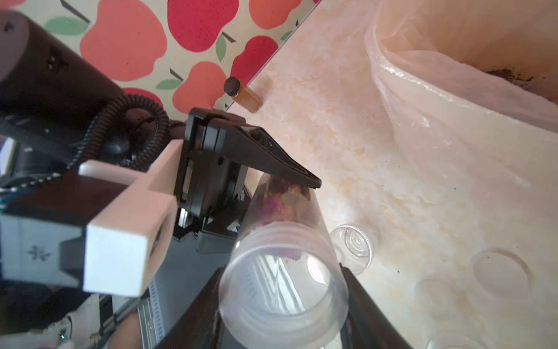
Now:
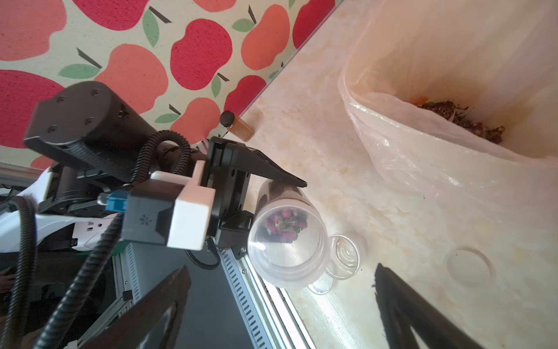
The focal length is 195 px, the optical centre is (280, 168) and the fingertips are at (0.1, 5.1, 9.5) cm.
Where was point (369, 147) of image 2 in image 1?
[400, 127]
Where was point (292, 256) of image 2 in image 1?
[287, 289]
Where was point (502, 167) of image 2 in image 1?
out of view
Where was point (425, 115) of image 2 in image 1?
[496, 84]
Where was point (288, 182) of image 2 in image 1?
[294, 179]
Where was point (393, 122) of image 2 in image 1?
[444, 94]
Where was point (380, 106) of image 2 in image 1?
[425, 69]
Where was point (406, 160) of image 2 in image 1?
[452, 148]
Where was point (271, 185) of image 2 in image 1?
[272, 178]
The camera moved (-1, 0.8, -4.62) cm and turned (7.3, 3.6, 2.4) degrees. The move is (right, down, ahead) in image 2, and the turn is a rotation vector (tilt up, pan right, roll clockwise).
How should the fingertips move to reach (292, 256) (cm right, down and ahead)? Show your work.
Match in image 1: (287, 289)
Lens distortion: small
Without the rotation = (287, 289) rotated by (-7.3, -3.6, -2.4) degrees = (281, 326)
Shift in y = 326 - 256 = 70 px
Pixels from centre = 326 - 168 = 158 px
Depth = (focal length * move down - pixels from centre * move ahead) / shift = (195 * 0.8 - 158 * (-4.62)) / 70 = (156 - (-729.96)) / 70 = 885.96 / 70 = 12.7 cm
Right of the camera: about 0.8 cm
Down from the camera: about 5.3 cm
From the fingertips = (right, down, depth) - fingertips = (0.8, 5.3, 12.7) - (0.1, 5.1, 9.5) = (0.7, 0.2, 3.2) cm
Would the fingertips close on that exact spot? no
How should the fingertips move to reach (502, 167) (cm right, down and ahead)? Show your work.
Match in image 1: out of view, so can't triangulate
Depth: about 15.0 cm
Right of the camera = (x - centre x) * depth / focal length = (502 - 280) * 15.0 / 195 = 17.1 cm
Down from the camera = (y - centre y) * depth / focal length = (167 - 168) * 15.0 / 195 = -0.1 cm
From the fingertips = (right, down, depth) - fingertips = (17.1, -0.1, 15.0) - (0.1, 5.1, 9.5) = (17.0, -5.2, 5.5) cm
Would the fingertips close on that exact spot? no
